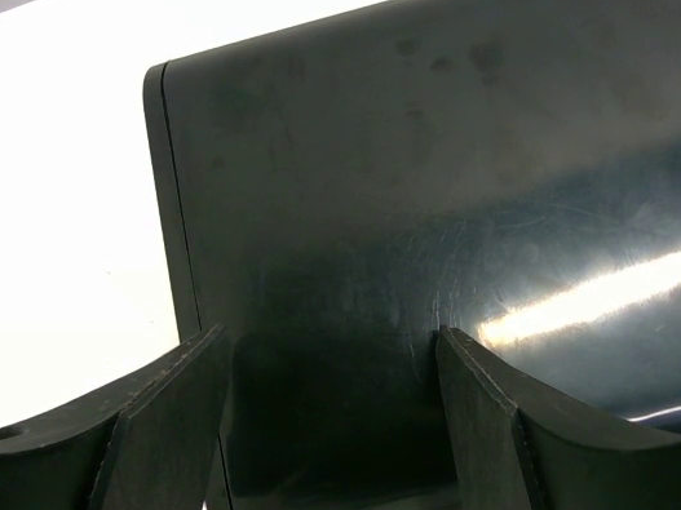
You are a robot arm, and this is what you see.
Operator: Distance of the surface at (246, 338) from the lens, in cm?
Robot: It's about 15.9 centimetres away.
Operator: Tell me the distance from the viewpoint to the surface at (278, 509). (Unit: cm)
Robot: I'd estimate 14.8 centimetres.
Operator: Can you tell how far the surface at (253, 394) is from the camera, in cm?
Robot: Estimated at 15.5 centimetres.
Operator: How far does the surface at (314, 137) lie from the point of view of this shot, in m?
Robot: Maybe 0.172 metres.
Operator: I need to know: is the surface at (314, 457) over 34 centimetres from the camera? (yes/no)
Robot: No
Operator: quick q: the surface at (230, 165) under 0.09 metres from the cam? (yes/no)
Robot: No
